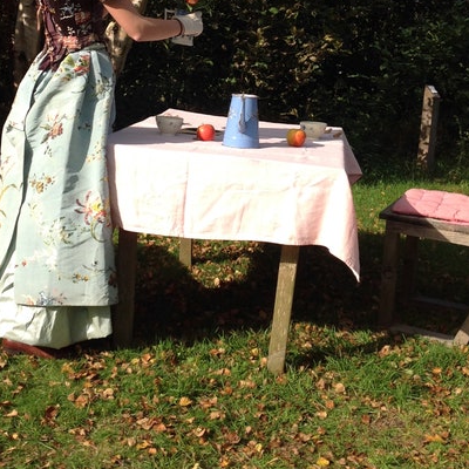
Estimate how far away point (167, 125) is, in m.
3.72
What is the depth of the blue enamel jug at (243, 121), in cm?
345.9
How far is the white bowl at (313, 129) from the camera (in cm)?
390.6
